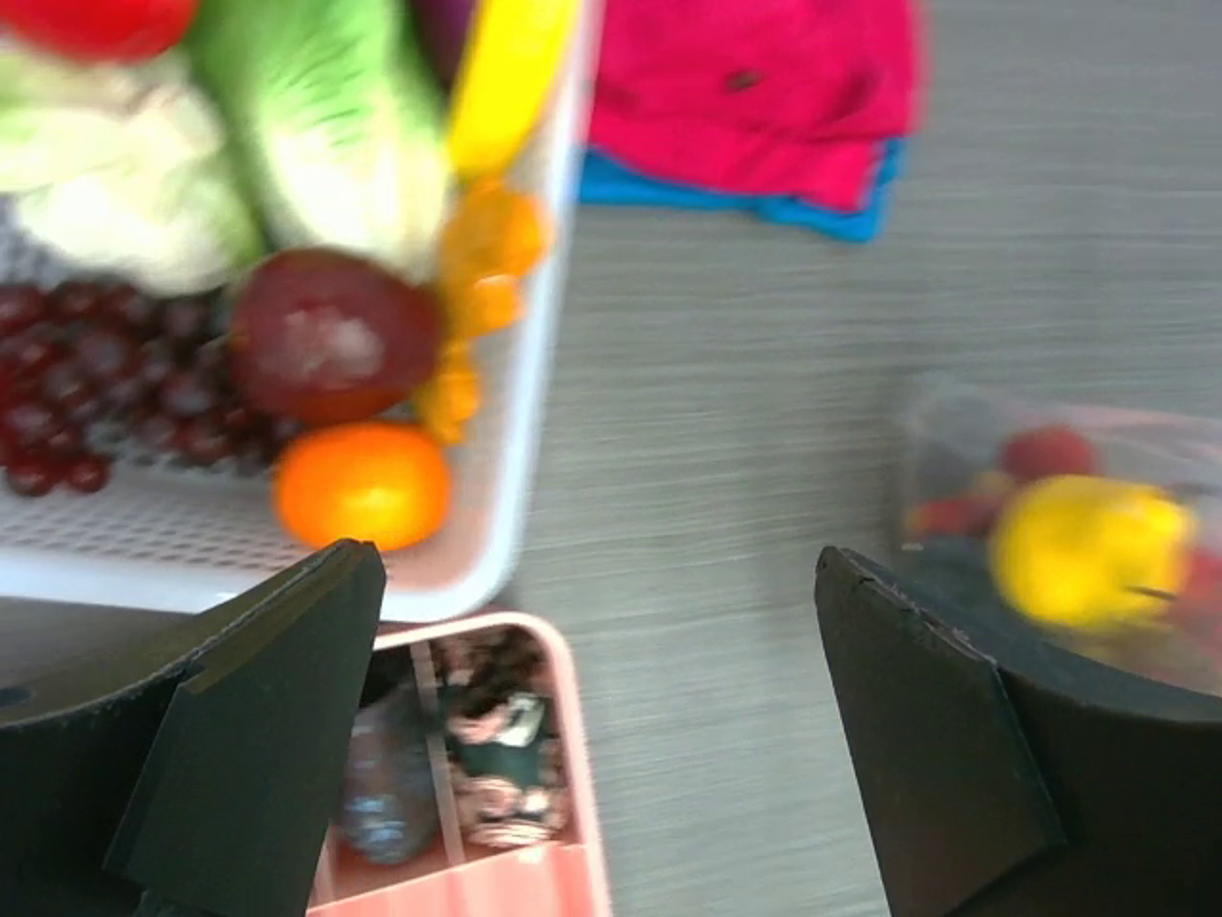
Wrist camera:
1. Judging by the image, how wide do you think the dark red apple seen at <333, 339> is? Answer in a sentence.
The real width of the dark red apple seen at <333, 339> is roughly 8.4 centimetres.
